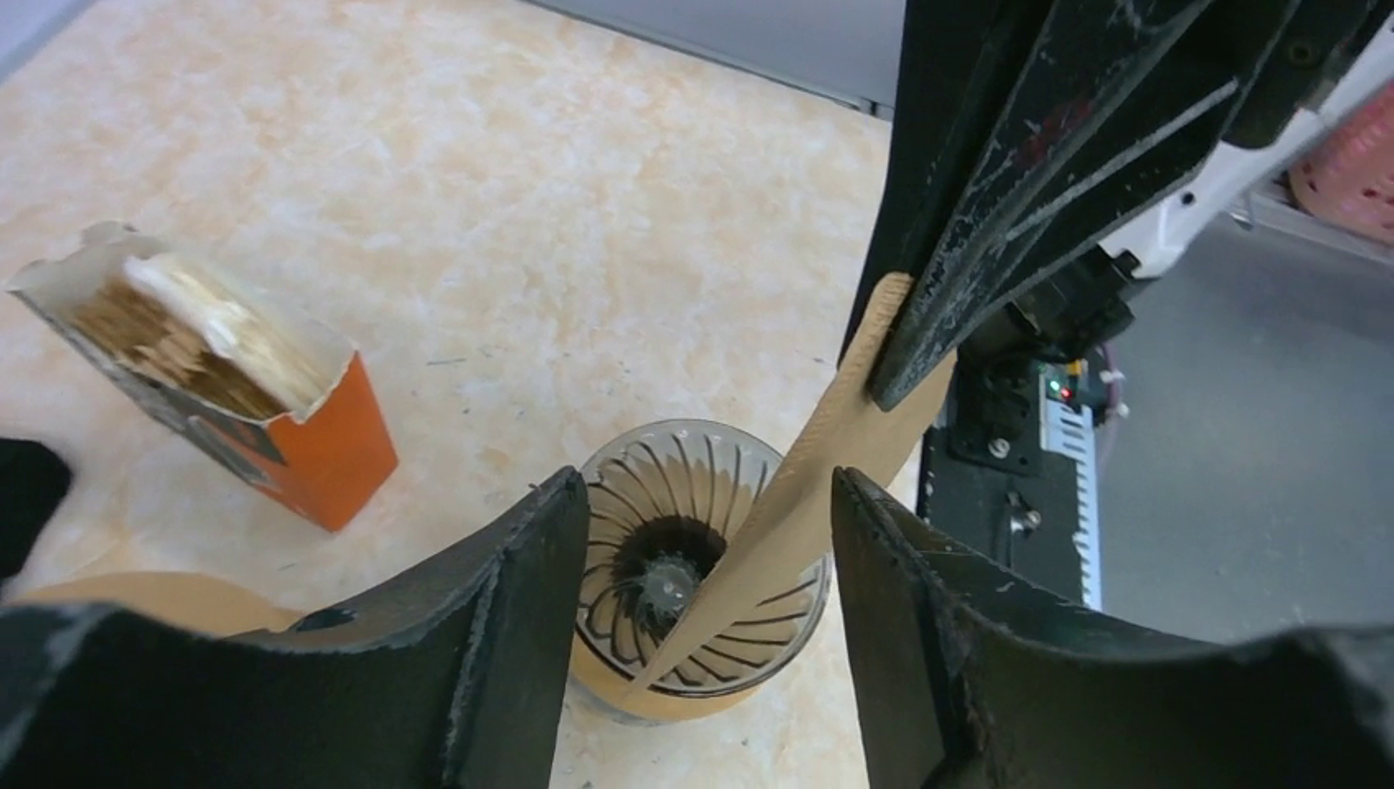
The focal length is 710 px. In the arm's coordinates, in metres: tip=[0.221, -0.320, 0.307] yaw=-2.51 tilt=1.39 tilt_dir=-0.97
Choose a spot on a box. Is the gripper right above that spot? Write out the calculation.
Box: pixel (316, 459)
Spot straight below the gripper: (657, 643)
Error right in the picture ≈ -0.166 m
Error up in the picture ≈ 0.084 m
Picture right, in the arm's axes = (cos(yaw), sin(yaw)) = (cos(-2.51), sin(-2.51)) = (-0.807, -0.590)
Picture up, in the arm's axes = (-sin(yaw), cos(yaw)) = (0.590, -0.807)
Move = error right × picture right + error up × picture up = -0.166 × (-0.807, -0.590) + 0.084 × (0.590, -0.807) = (0.184, 0.030) m
Goal = tip + move = (0.221, -0.320) + (0.184, 0.030) = (0.405, -0.290) m
Distance to move = √(0.184² + 0.030²) = 0.186 m
Lined up (within 0.02 m)? 0.186 ≥ 0.02, so no
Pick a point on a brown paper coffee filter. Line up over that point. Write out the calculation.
Brown paper coffee filter: pixel (858, 436)
Spot straight below the gripper: (657, 643)
Error right in the picture ≈ 0.031 m
Error up in the picture ≈ 0.011 m
Picture right, in the arm's axes = (cos(yaw), sin(yaw)) = (cos(-2.51), sin(-2.51)) = (-0.807, -0.590)
Picture up, in the arm's axes = (-sin(yaw), cos(yaw)) = (0.590, -0.807)
Move = error right × picture right + error up × picture up = 0.031 × (-0.807, -0.590) + 0.011 × (0.590, -0.807) = (-0.019, -0.027) m
Goal = tip + move = (0.221, -0.320) + (-0.019, -0.027) = (0.202, -0.347) m
Distance to move = √((-0.019)² + (-0.027)²) = 0.033 m
Already lined up (within 0.02 m)? 0.033 ≥ 0.02, so no
